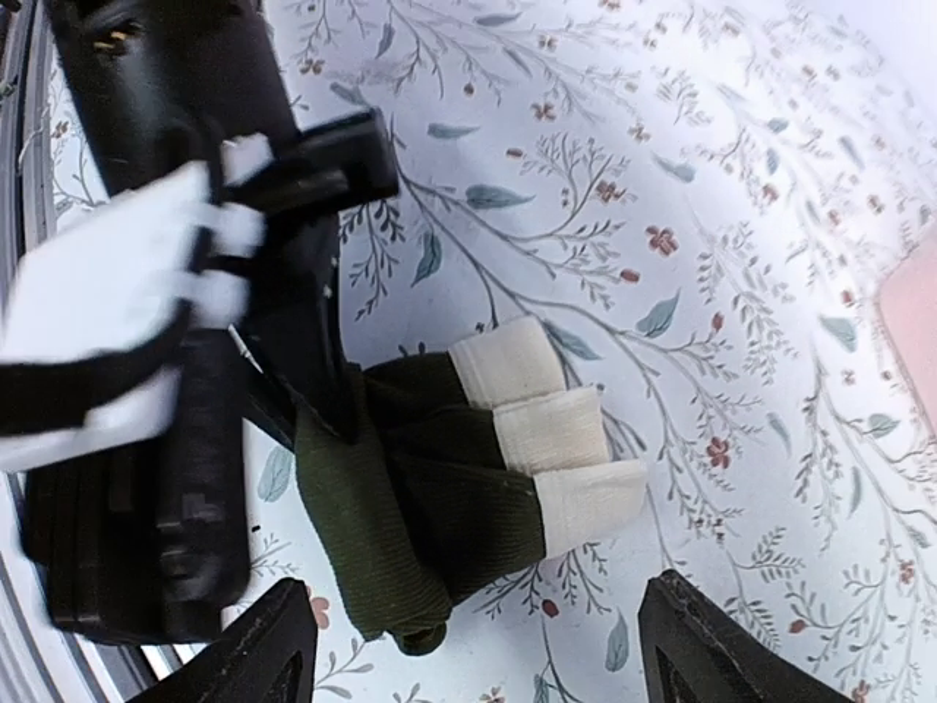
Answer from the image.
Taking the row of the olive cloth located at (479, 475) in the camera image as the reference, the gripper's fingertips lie below it.
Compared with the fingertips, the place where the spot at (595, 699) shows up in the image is lower.
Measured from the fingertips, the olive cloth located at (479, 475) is 2.6 inches away.
